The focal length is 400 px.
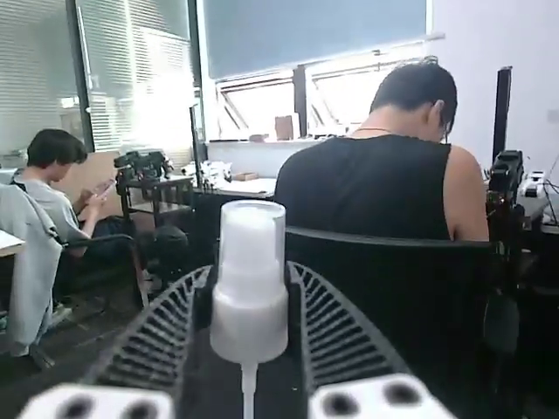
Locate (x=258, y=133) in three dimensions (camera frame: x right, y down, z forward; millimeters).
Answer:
(-114, -525, 2872)

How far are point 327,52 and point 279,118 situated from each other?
1.702ft

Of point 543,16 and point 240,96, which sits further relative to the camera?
point 240,96

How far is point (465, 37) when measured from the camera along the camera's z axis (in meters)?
1.90

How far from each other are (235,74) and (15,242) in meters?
1.99

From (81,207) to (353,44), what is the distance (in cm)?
172.1

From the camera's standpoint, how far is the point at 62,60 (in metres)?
2.49

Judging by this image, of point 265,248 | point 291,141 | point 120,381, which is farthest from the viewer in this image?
point 291,141

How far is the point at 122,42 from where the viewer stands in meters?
2.70

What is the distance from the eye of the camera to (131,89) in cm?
278.0

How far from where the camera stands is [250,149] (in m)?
2.76

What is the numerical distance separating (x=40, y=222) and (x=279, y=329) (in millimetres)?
1651

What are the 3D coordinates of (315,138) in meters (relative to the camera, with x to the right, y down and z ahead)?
(0.270, -0.432, 2.549)

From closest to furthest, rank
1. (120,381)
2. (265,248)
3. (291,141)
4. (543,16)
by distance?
(120,381), (265,248), (543,16), (291,141)

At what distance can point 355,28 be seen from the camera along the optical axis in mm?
2243

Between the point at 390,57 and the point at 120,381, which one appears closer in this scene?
the point at 120,381

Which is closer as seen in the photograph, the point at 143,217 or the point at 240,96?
the point at 143,217

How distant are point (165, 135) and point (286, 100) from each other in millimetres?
950

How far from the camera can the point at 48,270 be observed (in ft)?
5.14

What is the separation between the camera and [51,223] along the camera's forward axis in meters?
1.56

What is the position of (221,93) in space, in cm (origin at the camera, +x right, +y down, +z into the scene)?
(-39.8, -84.9, 301.7)

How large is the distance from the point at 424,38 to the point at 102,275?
1951 millimetres

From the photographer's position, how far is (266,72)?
2.70m
